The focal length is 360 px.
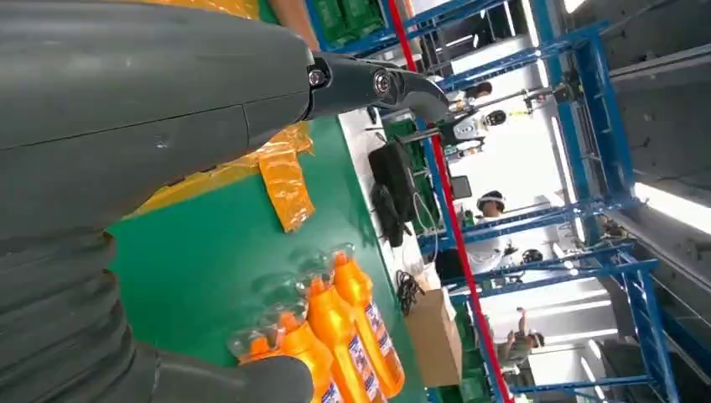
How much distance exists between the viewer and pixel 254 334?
40.7 cm

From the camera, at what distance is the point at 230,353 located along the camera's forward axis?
38.6cm

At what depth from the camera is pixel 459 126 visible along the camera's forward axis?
150.55 inches

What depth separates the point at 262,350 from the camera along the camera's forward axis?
0.40 meters

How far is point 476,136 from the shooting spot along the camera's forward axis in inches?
150.78
